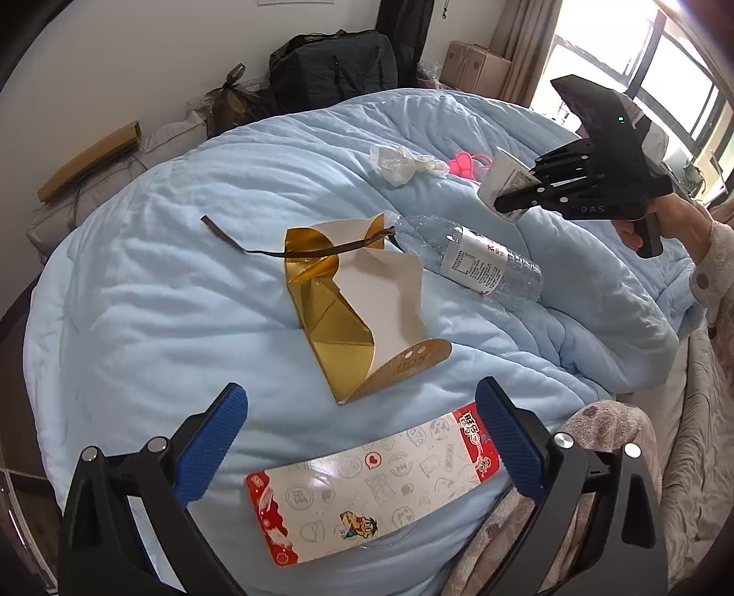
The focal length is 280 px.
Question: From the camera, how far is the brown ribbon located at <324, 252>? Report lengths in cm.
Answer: about 21.7 centimeters

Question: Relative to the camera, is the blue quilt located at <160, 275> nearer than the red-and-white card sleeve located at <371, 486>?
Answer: no

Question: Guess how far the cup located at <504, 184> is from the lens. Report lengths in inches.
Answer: about 8.9 inches

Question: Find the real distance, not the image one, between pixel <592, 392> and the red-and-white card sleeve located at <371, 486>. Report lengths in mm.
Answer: about 296 millimeters

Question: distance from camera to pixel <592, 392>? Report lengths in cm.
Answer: about 25.4 centimeters

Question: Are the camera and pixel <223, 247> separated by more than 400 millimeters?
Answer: no

